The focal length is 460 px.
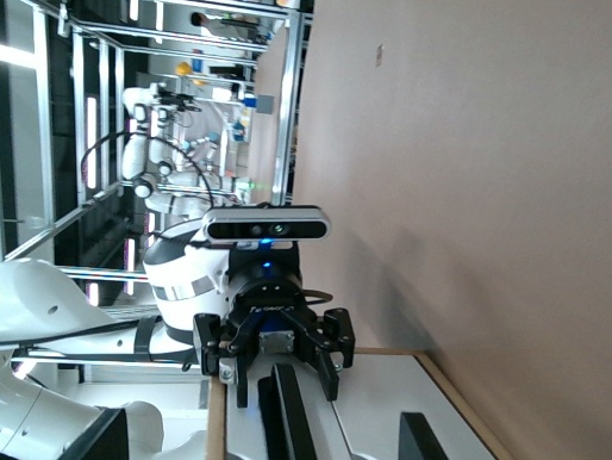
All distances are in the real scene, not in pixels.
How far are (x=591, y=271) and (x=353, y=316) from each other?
0.457m

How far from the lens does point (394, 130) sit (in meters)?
0.582

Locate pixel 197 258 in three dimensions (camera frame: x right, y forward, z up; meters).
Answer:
(-0.127, 0.534, -0.033)

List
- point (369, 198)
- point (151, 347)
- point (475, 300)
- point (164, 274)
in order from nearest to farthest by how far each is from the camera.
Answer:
point (475, 300) < point (164, 274) < point (151, 347) < point (369, 198)

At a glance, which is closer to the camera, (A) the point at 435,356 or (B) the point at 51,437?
(A) the point at 435,356

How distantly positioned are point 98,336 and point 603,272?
1.872 feet

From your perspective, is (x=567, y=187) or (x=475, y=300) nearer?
(x=567, y=187)

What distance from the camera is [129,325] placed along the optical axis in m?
0.601

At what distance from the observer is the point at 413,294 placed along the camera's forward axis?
1.598 ft

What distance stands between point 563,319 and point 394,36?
449 millimetres

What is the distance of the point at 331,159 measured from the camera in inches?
35.48

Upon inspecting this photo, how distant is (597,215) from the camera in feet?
0.848

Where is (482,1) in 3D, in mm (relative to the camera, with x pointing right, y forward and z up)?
(149, 399, 193)

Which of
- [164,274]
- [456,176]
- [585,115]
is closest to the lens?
[585,115]

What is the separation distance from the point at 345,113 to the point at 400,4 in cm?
24.7

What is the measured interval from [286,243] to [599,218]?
0.264m

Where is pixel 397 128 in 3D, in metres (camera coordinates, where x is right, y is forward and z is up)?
(0.111, 0.573, 0.124)

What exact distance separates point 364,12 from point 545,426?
666 mm

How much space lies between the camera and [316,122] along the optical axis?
3.592 ft

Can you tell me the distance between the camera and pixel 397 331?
0.523 metres

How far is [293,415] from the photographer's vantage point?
0.890 feet

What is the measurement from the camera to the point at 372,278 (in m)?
0.620
